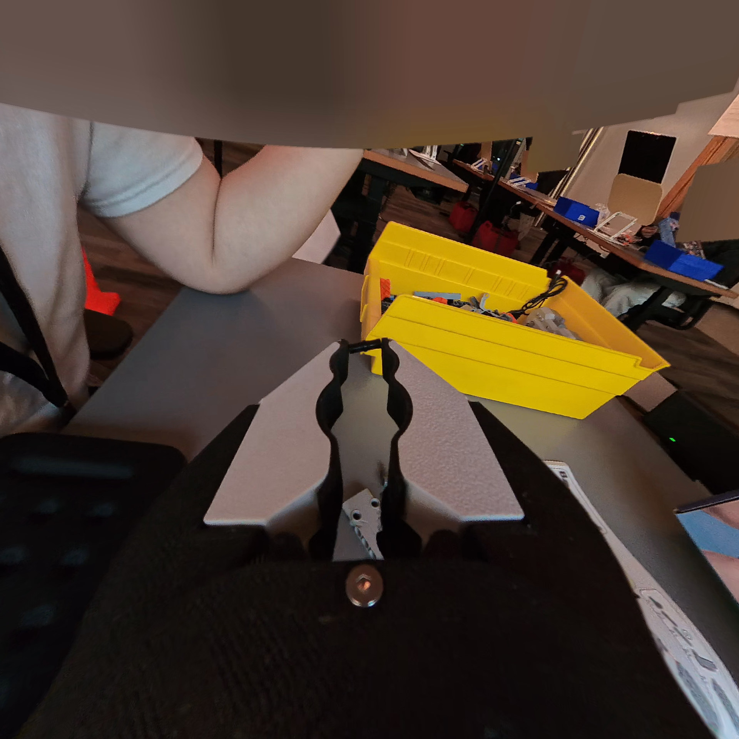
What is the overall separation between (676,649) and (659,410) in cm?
30.0

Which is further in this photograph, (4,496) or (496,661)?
(4,496)

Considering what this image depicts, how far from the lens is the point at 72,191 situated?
0.701 ft

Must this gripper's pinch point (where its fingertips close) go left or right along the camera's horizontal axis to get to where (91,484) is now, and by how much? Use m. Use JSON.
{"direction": "left", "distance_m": 0.145}

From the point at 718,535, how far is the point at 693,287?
230.1cm

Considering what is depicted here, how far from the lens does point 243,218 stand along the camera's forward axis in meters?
0.294

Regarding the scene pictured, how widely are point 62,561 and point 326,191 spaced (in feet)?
1.016

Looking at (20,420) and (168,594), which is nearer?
(168,594)

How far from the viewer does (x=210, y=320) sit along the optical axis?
0.319m

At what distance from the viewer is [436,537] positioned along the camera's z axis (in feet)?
0.196

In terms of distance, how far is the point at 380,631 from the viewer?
45 millimetres

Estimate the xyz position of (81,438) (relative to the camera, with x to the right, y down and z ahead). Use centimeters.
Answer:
(-16.9, 4.0, 18.1)

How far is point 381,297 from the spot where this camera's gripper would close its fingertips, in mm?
305

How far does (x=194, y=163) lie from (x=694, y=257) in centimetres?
234.3

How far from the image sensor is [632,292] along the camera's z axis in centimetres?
206.2

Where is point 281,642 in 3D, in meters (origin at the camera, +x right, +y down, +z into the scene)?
(-0.012, 0.039, 0.044)

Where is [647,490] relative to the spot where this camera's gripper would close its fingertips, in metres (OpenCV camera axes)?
(0.281, 0.135, 0.158)

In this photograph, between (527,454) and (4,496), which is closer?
(527,454)

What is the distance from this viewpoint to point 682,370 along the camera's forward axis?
2615 millimetres

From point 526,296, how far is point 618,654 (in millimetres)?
500

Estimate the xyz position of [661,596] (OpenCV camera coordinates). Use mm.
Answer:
(200, 155, 212)

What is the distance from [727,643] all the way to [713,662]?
0.177ft

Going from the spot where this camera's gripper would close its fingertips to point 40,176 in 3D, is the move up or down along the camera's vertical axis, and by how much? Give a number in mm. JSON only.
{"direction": "up", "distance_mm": 102}

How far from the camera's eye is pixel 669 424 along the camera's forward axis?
0.381 meters

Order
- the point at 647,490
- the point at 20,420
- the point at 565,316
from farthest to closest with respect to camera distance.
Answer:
the point at 565,316 → the point at 647,490 → the point at 20,420

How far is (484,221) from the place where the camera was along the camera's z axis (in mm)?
3613

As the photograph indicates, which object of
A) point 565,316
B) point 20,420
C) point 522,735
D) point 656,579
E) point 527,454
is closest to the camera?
point 522,735
